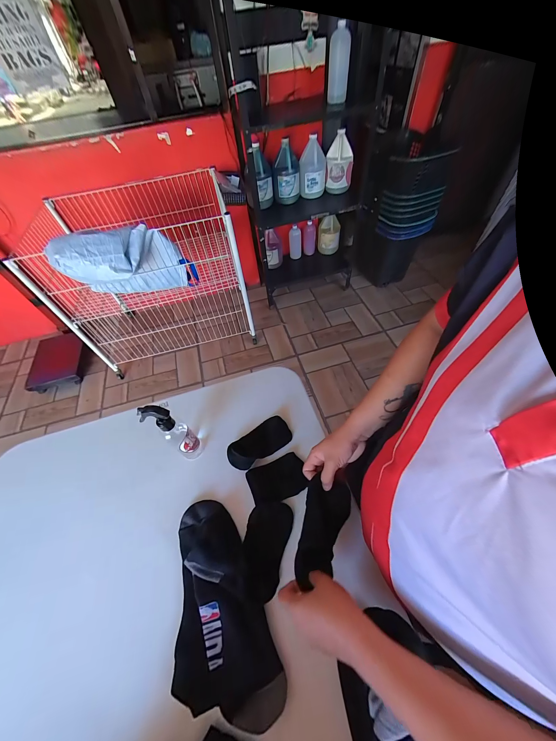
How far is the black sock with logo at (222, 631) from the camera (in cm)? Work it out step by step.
Edges: (208, 499), (198, 717)
True span ≈ 34.2 cm
Span in pixels = sqrt((208 - 198)^2 + (717 - 499)^2) = 218 px
Focal length ≈ 260 px
Depth = focal length * true span / span in pixels = 260 * 34.2 / 218 = 40.8 cm
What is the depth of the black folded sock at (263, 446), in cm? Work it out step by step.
Edges: (230, 463), (287, 424)
True span ≈ 14.9 cm
Span in pixels = sqrt((287 - 230)^2 + (463 - 424)^2) = 69 px
Depth = focal length * true span / span in pixels = 260 * 14.9 / 69 = 56.1 cm
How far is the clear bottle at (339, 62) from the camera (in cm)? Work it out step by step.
Edges: (342, 19), (336, 105)
True span ≈ 35.6 cm
Span in pixels = sqrt((342 - 336)^2 + (105 - 19)^2) = 86 px
Depth = focal length * true span / span in pixels = 260 * 35.6 / 86 = 107.6 cm
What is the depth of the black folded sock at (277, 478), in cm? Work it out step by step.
Edges: (248, 485), (303, 463)
True span ≈ 11.9 cm
Span in pixels = sqrt((303 - 248)^2 + (485 - 463)^2) = 59 px
Depth = focal length * true span / span in pixels = 260 * 11.9 / 59 = 52.4 cm
